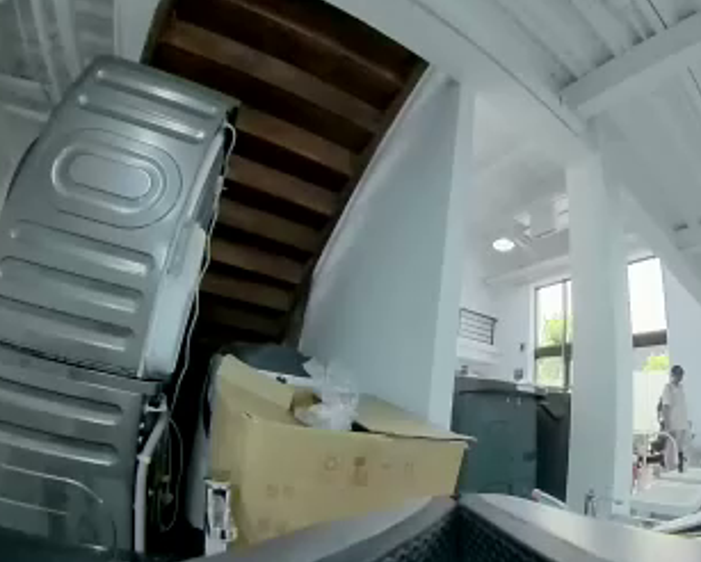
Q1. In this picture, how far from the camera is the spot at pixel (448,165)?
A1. Roughly 1361 mm.

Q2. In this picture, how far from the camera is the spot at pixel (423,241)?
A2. Roughly 1362 mm.

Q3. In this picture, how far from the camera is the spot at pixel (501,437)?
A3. Roughly 1204 mm.

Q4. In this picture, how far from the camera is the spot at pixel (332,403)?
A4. Roughly 796 mm.

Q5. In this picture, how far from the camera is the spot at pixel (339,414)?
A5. Roughly 781 mm.

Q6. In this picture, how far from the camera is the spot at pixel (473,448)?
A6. Roughly 1150 mm.

